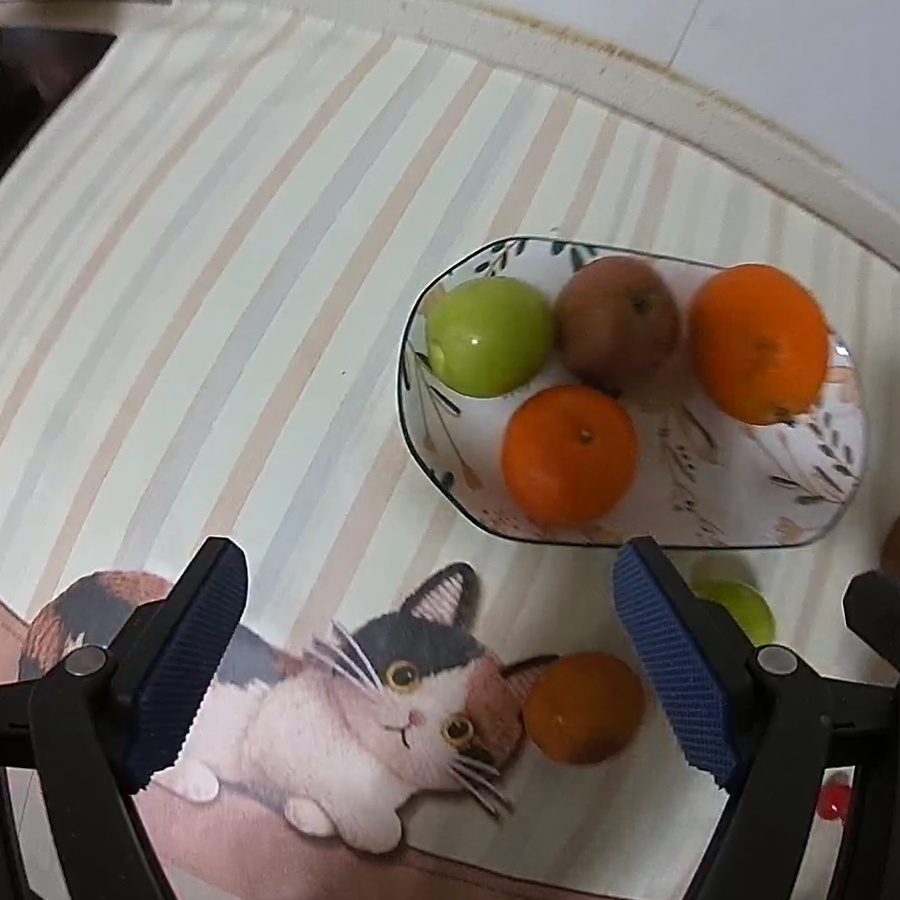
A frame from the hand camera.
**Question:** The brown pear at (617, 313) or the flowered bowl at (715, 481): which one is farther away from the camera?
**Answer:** flowered bowl

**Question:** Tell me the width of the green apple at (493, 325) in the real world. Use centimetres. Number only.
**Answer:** 6

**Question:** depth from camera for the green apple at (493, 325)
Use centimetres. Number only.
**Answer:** 25

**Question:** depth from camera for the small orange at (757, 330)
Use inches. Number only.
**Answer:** 9

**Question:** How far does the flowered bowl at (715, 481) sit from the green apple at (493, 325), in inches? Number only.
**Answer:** 6

